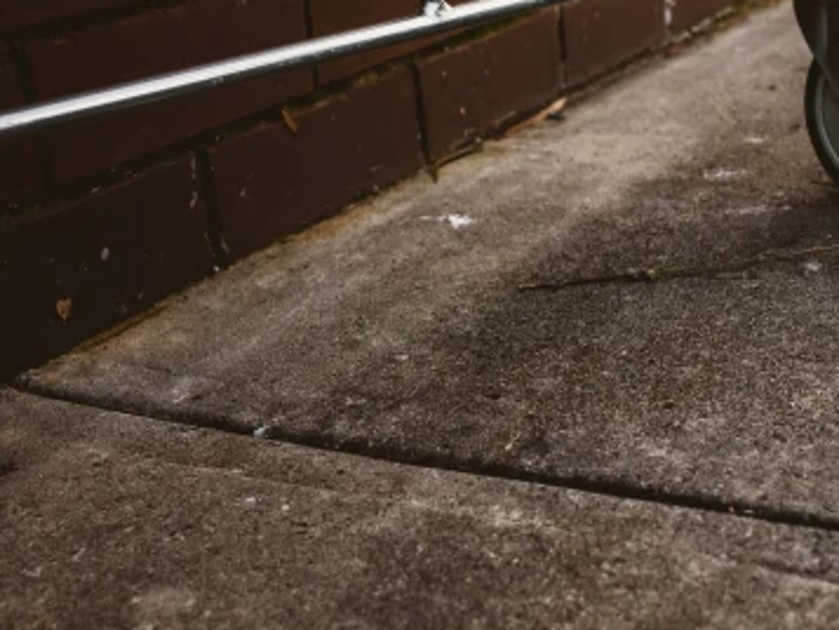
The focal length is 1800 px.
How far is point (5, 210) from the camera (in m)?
0.989
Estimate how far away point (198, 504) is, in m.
0.863
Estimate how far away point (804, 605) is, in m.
0.765
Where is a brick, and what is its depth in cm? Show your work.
Position in the image: (165, 55)
Endpoints: (45, 137), (304, 15)
Size in the image = √((304 - 45)² + (137 - 15)²) = 286 px
True size ≈ 17.2 cm
Distance from the camera = focal length × true size / size in the image = 1800 × 17.2 / 286 = 108.3 cm
